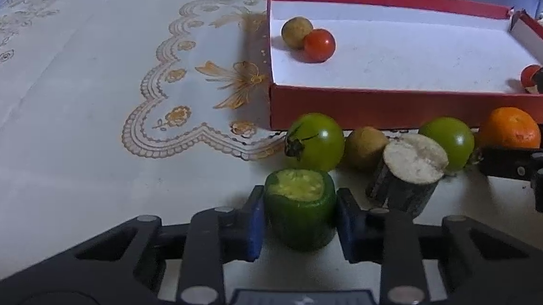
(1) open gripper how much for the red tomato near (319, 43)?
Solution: About 26 mm.
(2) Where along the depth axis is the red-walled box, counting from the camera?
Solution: About 307 mm.
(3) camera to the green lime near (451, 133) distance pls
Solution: About 187 mm.
